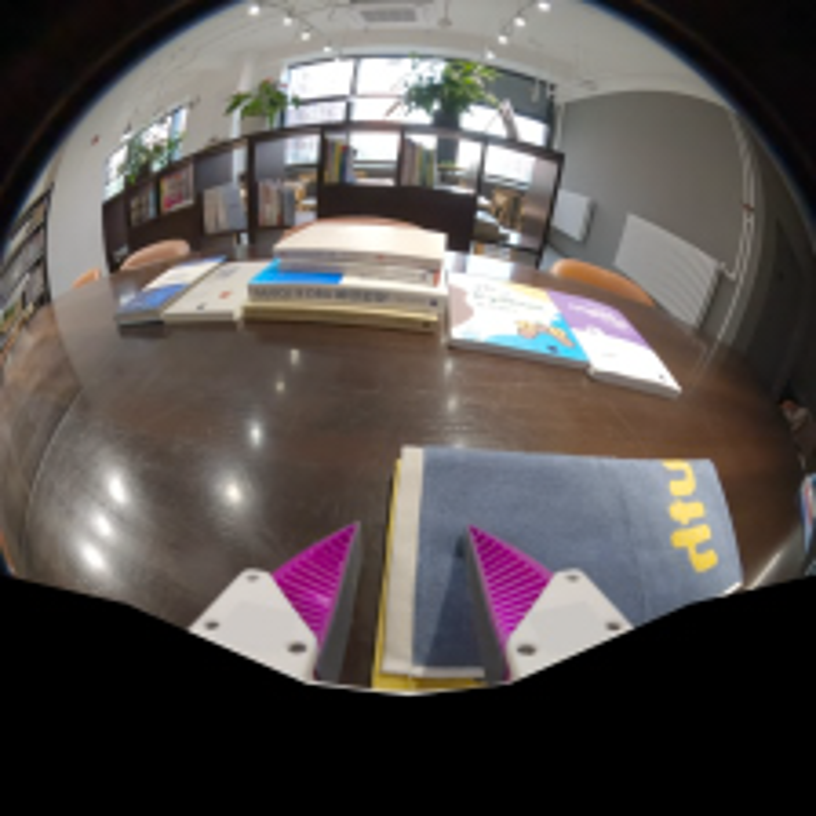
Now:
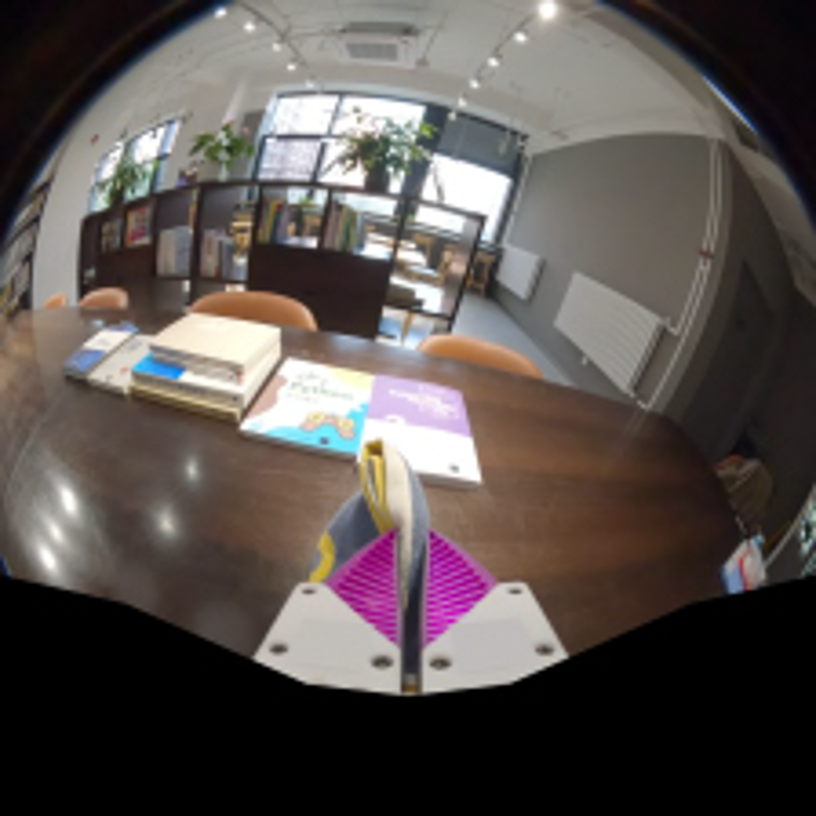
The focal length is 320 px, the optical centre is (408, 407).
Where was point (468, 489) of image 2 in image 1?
[673, 398]
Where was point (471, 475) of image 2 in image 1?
[673, 384]
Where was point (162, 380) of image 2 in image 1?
[307, 289]
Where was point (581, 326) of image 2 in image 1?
[641, 266]
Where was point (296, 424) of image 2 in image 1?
[513, 332]
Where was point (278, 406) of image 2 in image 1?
[477, 314]
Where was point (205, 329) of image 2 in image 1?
[350, 232]
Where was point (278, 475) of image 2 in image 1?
[525, 388]
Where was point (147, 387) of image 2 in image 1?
[279, 303]
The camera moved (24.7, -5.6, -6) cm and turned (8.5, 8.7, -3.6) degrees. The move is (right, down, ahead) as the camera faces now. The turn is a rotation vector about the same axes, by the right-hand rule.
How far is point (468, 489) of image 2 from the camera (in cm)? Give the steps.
Same point in image 1: (673, 398)
Lens distortion: too large to triangulate
Depth by eye ≈ 46.2 cm
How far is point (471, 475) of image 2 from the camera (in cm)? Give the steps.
Same point in image 1: (673, 384)
Lens distortion: too large to triangulate
Depth by eye ≈ 46.5 cm
